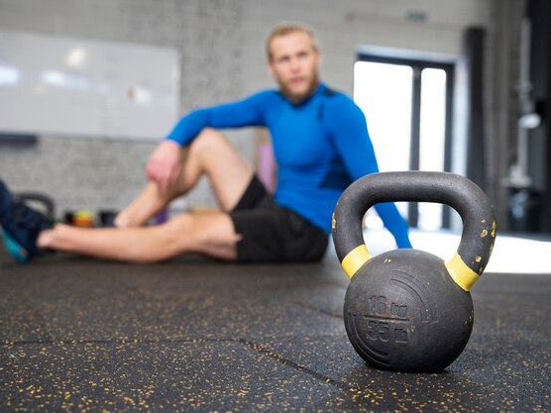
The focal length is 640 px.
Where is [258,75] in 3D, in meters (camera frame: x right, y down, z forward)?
(-0.16, -1.24, 6.08)

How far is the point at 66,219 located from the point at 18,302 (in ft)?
11.7

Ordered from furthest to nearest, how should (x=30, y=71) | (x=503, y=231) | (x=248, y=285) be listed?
1. (x=503, y=231)
2. (x=30, y=71)
3. (x=248, y=285)

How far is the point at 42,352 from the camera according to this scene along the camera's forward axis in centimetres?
87

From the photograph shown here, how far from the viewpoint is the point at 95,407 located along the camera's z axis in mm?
629

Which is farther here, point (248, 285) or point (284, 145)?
point (284, 145)

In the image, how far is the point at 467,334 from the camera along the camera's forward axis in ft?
2.51

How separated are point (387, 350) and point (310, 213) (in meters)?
1.37

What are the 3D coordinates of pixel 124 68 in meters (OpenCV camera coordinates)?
(-1.31, -1.20, 5.58)

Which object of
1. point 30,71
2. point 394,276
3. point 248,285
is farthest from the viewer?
point 30,71

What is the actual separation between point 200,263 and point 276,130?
1.85 ft

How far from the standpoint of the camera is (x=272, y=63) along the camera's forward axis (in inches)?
80.1

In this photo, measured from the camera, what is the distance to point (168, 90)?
572 centimetres

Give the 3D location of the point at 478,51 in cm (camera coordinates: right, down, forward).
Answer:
(212, -163, 676)

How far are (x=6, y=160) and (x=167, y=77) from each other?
5.06 feet

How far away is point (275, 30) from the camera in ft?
6.69

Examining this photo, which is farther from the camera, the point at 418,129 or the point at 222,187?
the point at 418,129

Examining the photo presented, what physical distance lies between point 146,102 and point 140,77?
0.22 meters

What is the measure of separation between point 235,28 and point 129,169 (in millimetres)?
1637

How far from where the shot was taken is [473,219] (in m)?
0.73

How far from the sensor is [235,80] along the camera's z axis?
5.92 metres

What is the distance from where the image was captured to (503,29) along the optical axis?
6.96m

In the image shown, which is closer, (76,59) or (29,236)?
(29,236)
